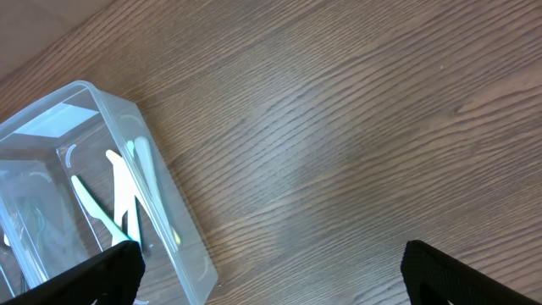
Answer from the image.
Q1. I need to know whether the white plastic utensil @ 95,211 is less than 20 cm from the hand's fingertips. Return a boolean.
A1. false

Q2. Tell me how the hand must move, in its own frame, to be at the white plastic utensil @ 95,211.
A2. left 26.9 cm, down 18.8 cm, forward 27.1 cm

